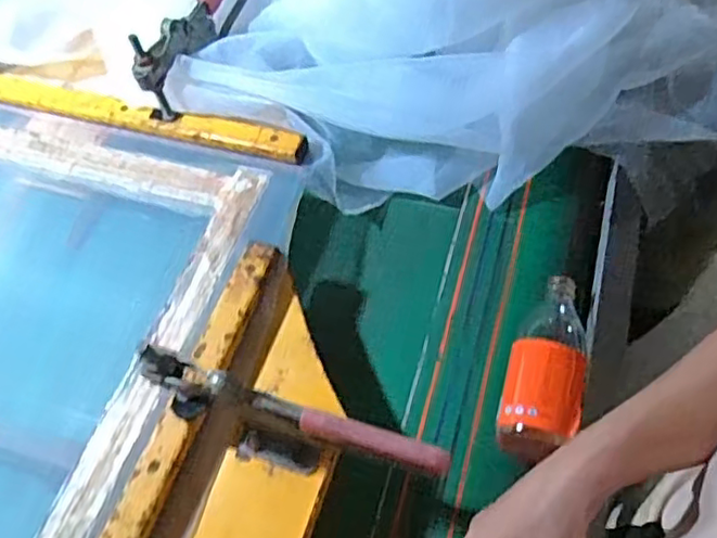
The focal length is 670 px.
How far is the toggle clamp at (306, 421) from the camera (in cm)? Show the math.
Endpoints: (138, 364), (446, 474)
Actual span: about 23.9 cm
Apparent span = sqrt((446 - 138)^2 + (474 - 364)^2) = 327 px
Depth = focal length * actual span / apparent span = 670 * 23.9 / 327 = 49.0 cm
